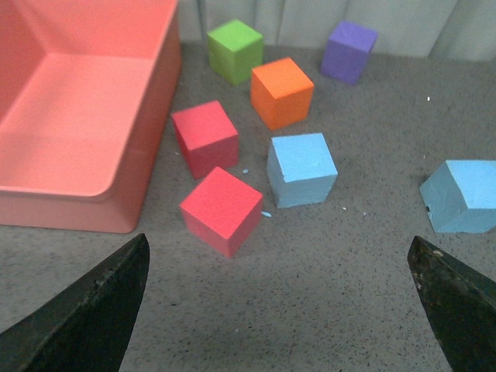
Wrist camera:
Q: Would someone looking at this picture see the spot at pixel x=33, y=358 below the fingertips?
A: Yes.
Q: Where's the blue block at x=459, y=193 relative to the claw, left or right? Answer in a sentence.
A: In this image, the blue block at x=459, y=193 sits on the gripper's right.
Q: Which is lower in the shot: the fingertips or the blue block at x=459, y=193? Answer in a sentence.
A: In the shot, the fingertips appear lower than the blue block at x=459, y=193.
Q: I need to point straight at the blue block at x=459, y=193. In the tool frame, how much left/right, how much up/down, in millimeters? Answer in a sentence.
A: To center the blue block at x=459, y=193 on the tool axis, the gripper moves 208 mm right and 90 mm down.
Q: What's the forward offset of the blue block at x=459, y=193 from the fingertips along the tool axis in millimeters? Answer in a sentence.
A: To be level with the blue block at x=459, y=193, the gripper must still advance 192 mm.
